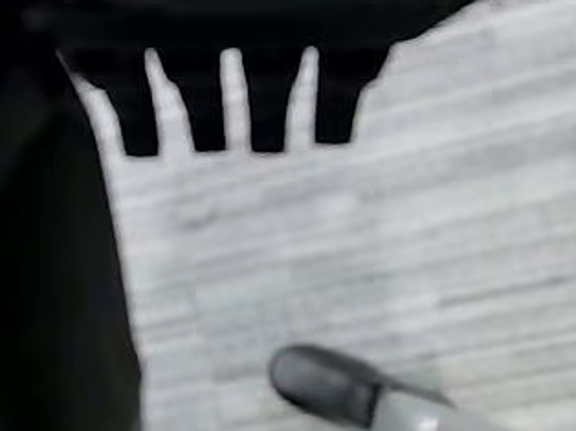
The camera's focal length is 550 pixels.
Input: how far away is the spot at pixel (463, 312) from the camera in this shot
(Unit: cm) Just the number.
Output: 61.7
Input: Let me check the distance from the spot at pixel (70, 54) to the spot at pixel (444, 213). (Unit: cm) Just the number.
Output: 58.1
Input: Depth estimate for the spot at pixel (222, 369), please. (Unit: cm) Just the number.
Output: 64.6
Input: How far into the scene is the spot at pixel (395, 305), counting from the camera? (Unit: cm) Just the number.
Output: 62.3
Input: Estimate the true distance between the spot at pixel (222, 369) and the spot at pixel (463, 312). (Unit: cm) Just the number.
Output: 27.4
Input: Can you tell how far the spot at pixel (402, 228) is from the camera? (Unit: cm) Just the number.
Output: 62.5
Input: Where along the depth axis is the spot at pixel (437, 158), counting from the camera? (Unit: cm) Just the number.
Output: 62.3
